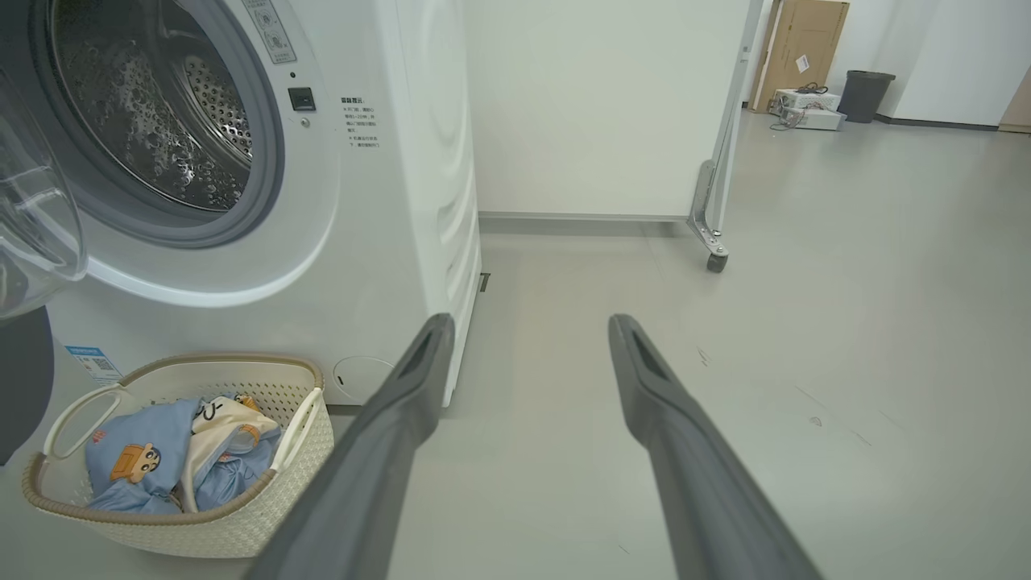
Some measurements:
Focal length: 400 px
> What's the distance from my viewpoint to the machine at x=334, y=166?
The depth is 41.0 cm.
> What's the distance from my viewpoint to the black caster at x=718, y=260?
The depth is 97.1 cm.
> What's the distance from my viewpoint to the dark bin at x=867, y=83?
The depth is 220.4 cm.
> What's the distance from my viewpoint to the basket at x=223, y=532?
The depth is 40.9 cm.
> Would you mind estimating how wide the dark bin at x=867, y=83 is?
21.7 cm
